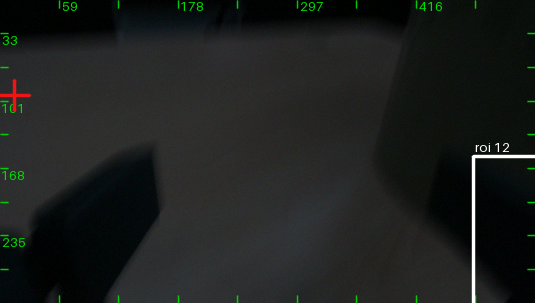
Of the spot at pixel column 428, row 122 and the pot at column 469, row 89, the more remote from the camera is the spot at pixel column 428, row 122.
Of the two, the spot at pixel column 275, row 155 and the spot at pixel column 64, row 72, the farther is the spot at pixel column 64, row 72.
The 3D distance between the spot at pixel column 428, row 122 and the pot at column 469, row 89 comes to 2.7 cm.
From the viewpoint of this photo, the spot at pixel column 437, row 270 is 14.4 cm away.
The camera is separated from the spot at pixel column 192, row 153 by 20.9 cm.
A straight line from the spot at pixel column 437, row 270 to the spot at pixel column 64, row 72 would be 39.4 cm long.
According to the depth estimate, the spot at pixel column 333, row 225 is 16.4 cm from the camera.
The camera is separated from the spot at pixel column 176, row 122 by 24.2 cm.
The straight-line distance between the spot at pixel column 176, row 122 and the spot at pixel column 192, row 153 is 4.8 cm.
